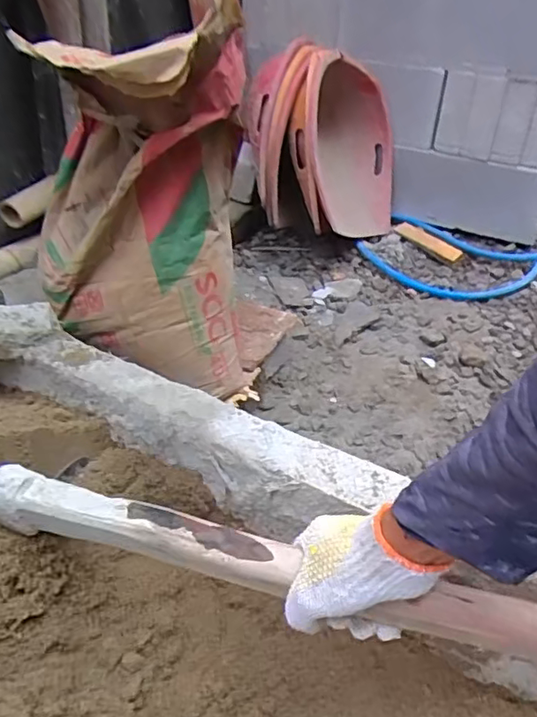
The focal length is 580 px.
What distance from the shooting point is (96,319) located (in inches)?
31.44

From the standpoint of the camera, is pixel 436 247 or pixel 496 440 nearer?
pixel 496 440

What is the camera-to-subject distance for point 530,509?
12.81 inches

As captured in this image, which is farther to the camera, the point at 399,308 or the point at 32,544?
the point at 399,308

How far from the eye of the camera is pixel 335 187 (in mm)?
1351

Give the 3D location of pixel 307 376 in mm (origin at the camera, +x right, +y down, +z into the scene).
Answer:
(74, 33, 1083)

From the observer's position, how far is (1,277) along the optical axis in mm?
1219

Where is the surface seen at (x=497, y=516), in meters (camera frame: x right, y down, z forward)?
(0.135, 0.093, 0.338)

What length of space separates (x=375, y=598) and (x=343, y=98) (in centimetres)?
120.2

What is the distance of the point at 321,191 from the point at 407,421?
597 millimetres

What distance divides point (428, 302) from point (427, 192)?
446 mm

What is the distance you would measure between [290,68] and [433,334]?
2.121 ft

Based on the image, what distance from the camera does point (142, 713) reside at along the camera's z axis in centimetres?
54.8

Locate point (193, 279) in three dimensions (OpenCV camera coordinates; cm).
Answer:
(-10.3, -10.9, 79.6)

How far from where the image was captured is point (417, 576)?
0.393 m

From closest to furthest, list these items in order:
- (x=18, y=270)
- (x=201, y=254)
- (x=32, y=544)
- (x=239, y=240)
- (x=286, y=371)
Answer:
(x=32, y=544) → (x=201, y=254) → (x=286, y=371) → (x=18, y=270) → (x=239, y=240)

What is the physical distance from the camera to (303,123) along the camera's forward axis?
122.7cm

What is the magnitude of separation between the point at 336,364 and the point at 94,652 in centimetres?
67.9

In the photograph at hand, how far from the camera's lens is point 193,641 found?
24.38 inches

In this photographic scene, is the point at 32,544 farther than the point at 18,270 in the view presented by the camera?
No

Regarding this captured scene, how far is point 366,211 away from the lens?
1458 mm

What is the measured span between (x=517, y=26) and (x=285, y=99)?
0.538 meters

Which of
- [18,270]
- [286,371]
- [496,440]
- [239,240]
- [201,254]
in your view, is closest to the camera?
[496,440]
